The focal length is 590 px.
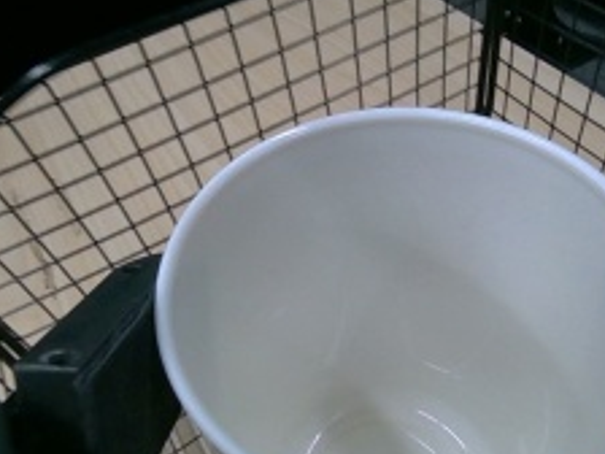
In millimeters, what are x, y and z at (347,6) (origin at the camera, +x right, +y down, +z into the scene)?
(36, -174, 468)

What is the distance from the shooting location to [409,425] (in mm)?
136

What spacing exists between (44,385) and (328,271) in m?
0.057

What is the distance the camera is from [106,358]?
0.066 m

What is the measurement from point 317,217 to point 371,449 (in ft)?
0.208

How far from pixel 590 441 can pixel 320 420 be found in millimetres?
67

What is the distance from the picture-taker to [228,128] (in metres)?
0.388

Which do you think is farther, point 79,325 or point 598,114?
point 598,114

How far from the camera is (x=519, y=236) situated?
0.093 m

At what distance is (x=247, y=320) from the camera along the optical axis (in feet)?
0.319

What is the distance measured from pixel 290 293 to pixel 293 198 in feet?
0.062

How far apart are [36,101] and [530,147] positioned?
42.5cm

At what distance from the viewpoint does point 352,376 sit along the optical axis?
0.133 m

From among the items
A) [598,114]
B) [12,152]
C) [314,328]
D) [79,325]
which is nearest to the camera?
[79,325]

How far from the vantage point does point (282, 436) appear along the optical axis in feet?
0.383

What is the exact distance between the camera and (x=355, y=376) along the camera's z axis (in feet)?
0.436

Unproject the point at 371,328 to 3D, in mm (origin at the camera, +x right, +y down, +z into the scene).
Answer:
(15, 22, 125)

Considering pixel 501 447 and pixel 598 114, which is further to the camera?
pixel 598 114

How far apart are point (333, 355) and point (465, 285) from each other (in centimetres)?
3.4

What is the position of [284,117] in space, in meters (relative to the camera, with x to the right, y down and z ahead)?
(-0.011, -0.071, 0.387)

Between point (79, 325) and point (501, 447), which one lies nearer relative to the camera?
point (79, 325)

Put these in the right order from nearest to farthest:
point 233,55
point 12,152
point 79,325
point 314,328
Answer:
1. point 79,325
2. point 314,328
3. point 12,152
4. point 233,55

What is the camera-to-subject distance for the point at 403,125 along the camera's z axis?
91 millimetres
